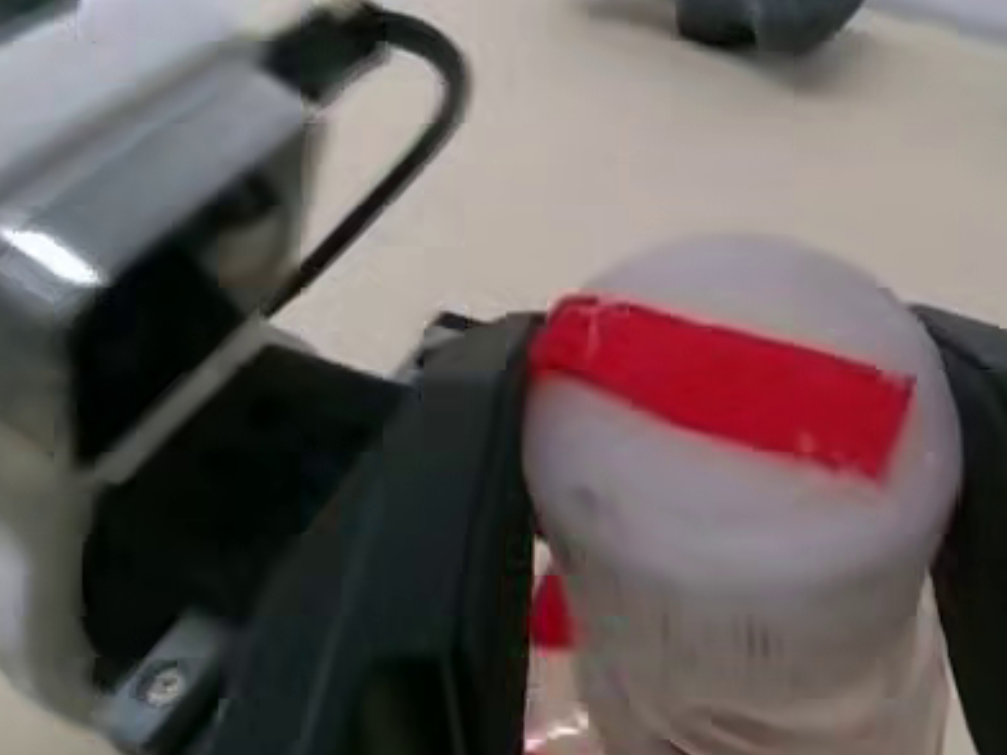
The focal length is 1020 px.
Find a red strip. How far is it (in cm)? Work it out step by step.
Position in the image: (779, 399)
Endpoints: (541, 331), (897, 431)
Size in the image = √((897 − 541)² + (431 − 331)²) = 370 px
True size ≈ 3.1 cm
Depth = focal length × true size ÷ size in the image = 1020 × 3.1 ÷ 370 = 8.5 cm
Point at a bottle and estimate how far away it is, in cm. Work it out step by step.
Position in the image: (759, 668)
Endpoints: (553, 549), (933, 549)
Size in the image = 933 − 553 = 380 px
True size ≈ 3.0 cm
Depth = focal length × true size ÷ size in the image = 1020 × 3.0 ÷ 380 = 8.1 cm
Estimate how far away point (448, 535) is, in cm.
6.5
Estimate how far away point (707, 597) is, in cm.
7.5
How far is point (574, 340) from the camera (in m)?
0.087
